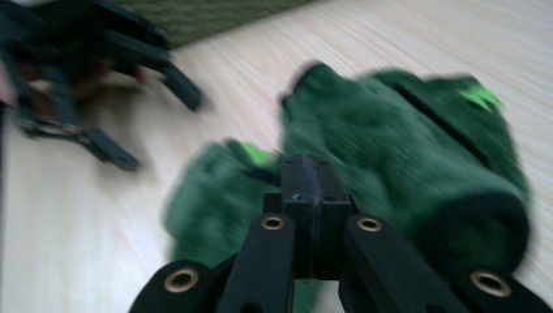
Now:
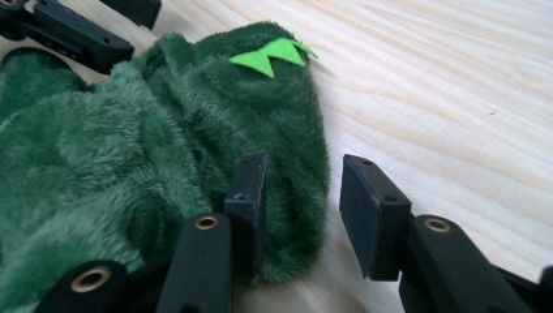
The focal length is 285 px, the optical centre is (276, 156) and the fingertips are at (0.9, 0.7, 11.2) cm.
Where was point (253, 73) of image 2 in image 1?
[474, 106]
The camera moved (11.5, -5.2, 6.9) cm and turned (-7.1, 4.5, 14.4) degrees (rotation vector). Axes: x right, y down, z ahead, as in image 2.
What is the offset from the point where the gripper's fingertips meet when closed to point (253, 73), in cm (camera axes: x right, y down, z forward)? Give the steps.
Same point in image 1: (474, 106)
Lens distortion: small
Without the rotation = (474, 106) rotated by (7.1, -4.5, -14.4) degrees = (427, 27)
Disparity in x = 427 − 253 = 174 px
Pixels from centre = 427 − 276 = 151 px
Depth = (focal length × move right − pixels from centre × move ahead) ÷ disparity = (285 × 11.5 − 151 × 6.9) ÷ 174 = (3277.5 − 1041.9) ÷ 174 = 2235.6 ÷ 174 = 12.8 cm
Right of the camera = (x − centre x) × depth ÷ focal length = (253 − 276) × 12.8 ÷ 285 = -1.0 cm
Down from the camera = (y − centre y) × depth ÷ focal length = (73 − 156) × 12.8 ÷ 285 = -3.7 cm
Offset = (right, down, depth) − fingertips = (-1.0, -3.7, 12.8) − (0.9, 0.7, 11.2) = (-1.9, -4.4, 1.6) cm
Between the fingers? no
